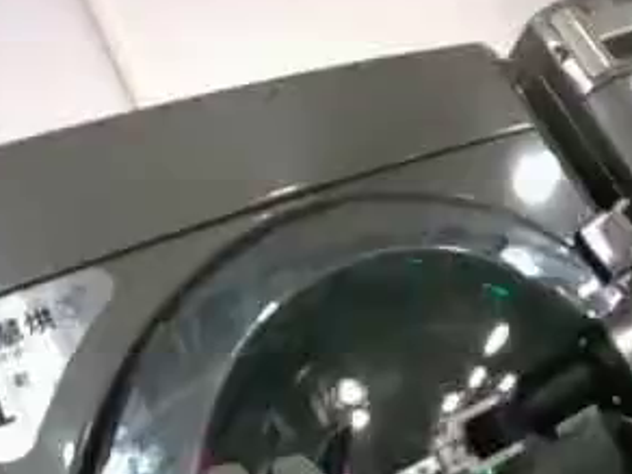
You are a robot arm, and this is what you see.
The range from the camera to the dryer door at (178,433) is fifty-five centimetres.
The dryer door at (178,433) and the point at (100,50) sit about one hundred twenty-five centimetres from each other.
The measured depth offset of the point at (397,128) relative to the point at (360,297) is sixteen centimetres.
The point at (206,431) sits fifty-five centimetres from the camera.
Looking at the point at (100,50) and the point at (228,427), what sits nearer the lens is the point at (228,427).
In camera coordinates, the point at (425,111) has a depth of eighty-two centimetres.
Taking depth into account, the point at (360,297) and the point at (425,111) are twenty-nine centimetres apart.
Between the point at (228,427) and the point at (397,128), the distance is thirty-eight centimetres.
